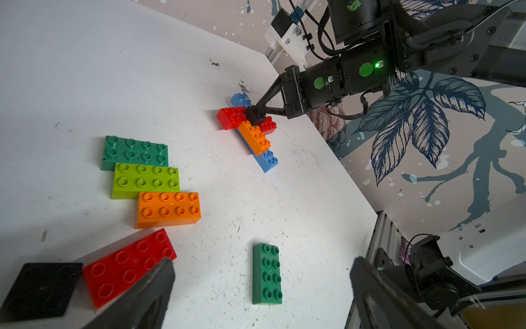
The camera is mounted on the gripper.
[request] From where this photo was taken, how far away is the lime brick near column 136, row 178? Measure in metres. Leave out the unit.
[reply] 0.200
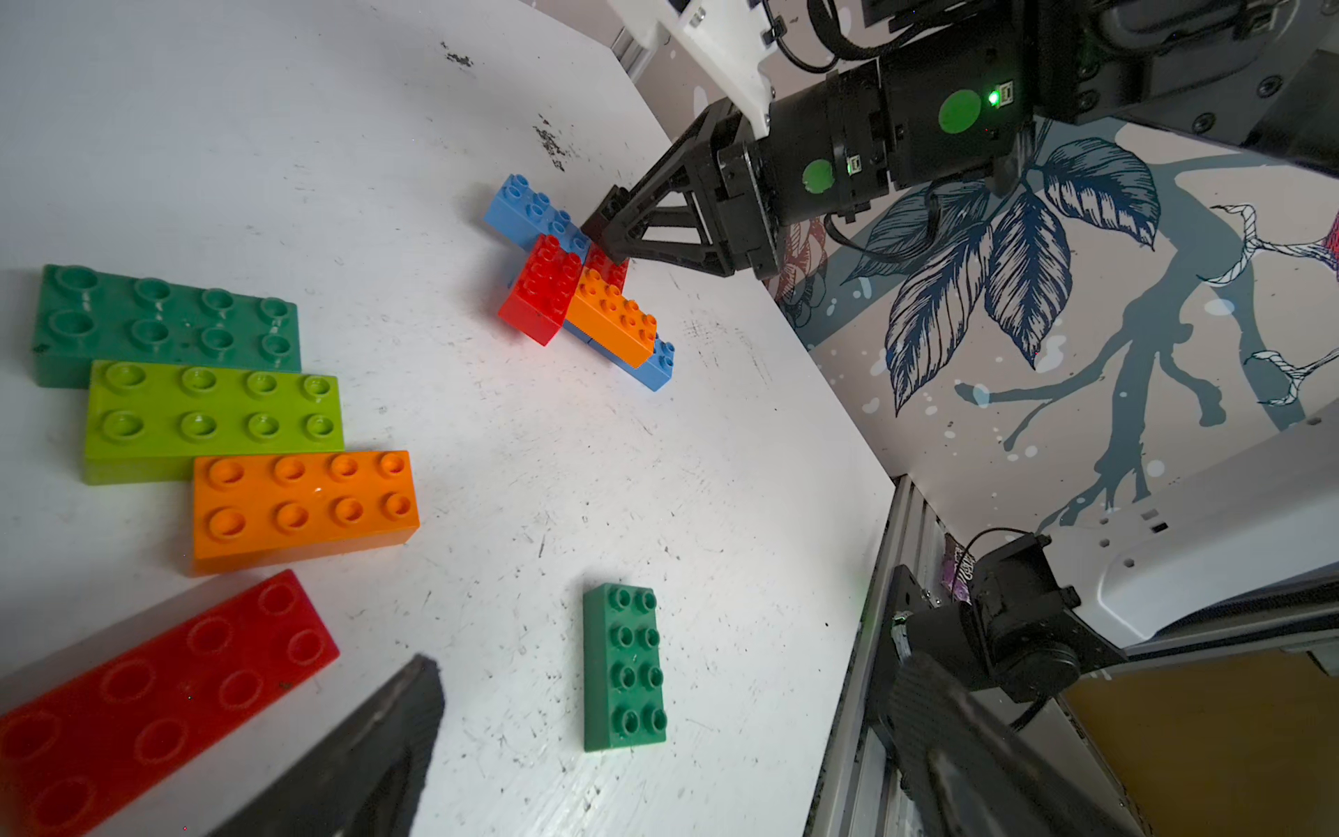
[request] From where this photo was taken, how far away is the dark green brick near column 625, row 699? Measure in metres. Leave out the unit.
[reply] 0.209
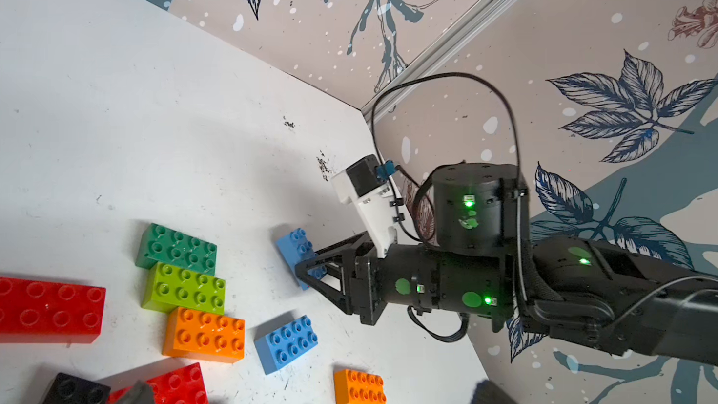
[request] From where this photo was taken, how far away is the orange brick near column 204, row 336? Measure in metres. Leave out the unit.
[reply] 0.266
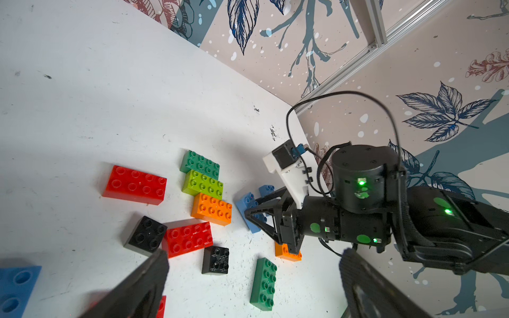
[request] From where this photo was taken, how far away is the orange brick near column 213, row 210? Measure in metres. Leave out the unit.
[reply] 0.281
